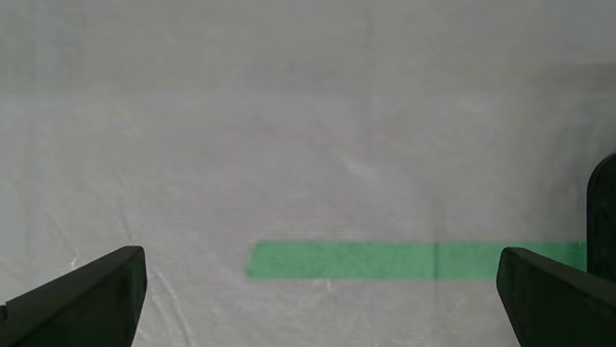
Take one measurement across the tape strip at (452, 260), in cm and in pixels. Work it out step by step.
Real size ≈ 17.4 cm
Endpoints: (250, 260), (586, 261)
Size in pixels = √((586 - 250)² + (261 - 260)²) = 336 px
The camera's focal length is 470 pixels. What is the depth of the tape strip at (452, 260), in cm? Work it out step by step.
Depth = focal length · real size / size in pixels = 470 · 17.4 / 336 = 24.3 cm
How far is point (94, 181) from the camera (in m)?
0.241
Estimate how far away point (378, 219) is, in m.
0.241
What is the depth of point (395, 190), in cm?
24.2
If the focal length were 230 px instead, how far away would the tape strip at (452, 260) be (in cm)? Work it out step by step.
Depth = focal length · real size / size in pixels = 230 · 17.4 / 336 = 11.9 cm
